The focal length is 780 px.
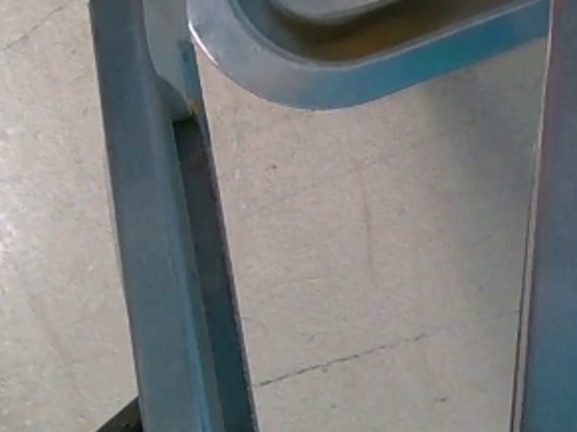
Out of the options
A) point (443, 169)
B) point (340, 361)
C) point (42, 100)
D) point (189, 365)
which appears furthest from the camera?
point (340, 361)

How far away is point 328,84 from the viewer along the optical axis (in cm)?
19.1

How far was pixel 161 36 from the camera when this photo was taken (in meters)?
0.09

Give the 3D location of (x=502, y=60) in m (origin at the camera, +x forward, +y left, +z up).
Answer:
(0.205, -0.058, 0.042)

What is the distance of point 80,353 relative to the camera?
22.2cm

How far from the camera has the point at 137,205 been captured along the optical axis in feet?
0.28

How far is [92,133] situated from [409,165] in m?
0.08

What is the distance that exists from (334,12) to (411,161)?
0.05m

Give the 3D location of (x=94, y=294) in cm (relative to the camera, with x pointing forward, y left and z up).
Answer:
(21.5, 5.1, -2.0)

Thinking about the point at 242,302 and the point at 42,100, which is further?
the point at 242,302

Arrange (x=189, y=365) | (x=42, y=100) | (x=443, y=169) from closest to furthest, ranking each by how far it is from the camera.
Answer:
(x=189, y=365), (x=42, y=100), (x=443, y=169)

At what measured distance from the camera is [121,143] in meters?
0.09

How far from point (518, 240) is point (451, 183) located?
0.101 feet

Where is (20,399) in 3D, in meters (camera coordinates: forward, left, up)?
(0.225, 0.073, -0.050)

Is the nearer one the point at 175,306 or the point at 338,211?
the point at 175,306

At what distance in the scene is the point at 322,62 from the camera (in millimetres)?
190

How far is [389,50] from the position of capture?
190 millimetres

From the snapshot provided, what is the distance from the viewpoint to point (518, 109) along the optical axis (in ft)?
0.69

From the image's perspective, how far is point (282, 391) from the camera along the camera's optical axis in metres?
0.24

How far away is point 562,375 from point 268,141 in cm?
13.6

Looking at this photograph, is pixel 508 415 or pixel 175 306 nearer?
pixel 175 306
